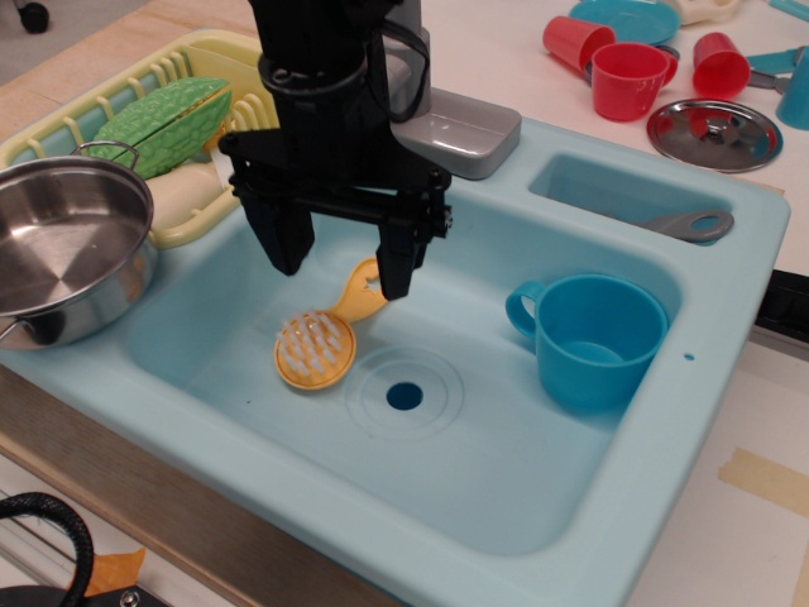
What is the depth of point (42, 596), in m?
0.265
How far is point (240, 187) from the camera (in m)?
0.329
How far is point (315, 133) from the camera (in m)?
0.291
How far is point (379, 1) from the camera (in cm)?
26.7
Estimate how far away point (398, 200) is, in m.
0.311
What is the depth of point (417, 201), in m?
0.310
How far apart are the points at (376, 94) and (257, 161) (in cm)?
5.7
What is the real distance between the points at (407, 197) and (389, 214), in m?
0.011
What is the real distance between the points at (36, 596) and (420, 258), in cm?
20.2
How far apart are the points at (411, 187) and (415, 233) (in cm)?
2.2
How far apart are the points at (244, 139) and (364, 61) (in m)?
0.075
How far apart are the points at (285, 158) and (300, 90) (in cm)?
5.2
